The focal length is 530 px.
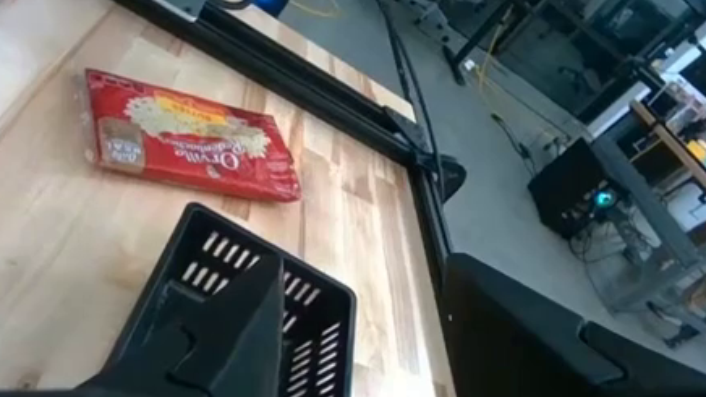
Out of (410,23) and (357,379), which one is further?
(410,23)

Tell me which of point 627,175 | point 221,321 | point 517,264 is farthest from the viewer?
point 627,175

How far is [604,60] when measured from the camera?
4.435m

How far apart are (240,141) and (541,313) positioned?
35.6 centimetres

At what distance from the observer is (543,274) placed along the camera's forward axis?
2.898 metres

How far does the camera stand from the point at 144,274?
300 mm

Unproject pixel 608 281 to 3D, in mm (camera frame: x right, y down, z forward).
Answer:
(1520, 494, 3220)

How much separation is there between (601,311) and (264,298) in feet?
10.903

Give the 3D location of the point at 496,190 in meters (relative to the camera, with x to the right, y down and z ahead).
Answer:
(0.889, -0.051, 3.343)

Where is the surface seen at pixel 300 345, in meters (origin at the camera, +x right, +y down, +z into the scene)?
(-0.032, 0.089, 0.320)

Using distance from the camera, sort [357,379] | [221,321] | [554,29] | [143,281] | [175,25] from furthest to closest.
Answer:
[554,29]
[175,25]
[357,379]
[143,281]
[221,321]

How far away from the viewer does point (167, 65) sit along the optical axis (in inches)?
18.07

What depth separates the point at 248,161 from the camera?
40.1cm

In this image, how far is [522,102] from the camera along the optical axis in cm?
482.5

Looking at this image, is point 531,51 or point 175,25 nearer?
point 175,25

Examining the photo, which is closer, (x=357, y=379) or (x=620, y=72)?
(x=357, y=379)

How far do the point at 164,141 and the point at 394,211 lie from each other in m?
0.247

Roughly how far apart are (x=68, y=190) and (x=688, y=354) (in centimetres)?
369.5

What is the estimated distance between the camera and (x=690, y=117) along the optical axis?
131.86 inches

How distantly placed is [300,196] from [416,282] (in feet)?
0.439

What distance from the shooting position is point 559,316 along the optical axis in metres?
0.078

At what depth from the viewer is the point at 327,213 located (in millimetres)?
458

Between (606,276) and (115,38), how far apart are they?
132.22 inches
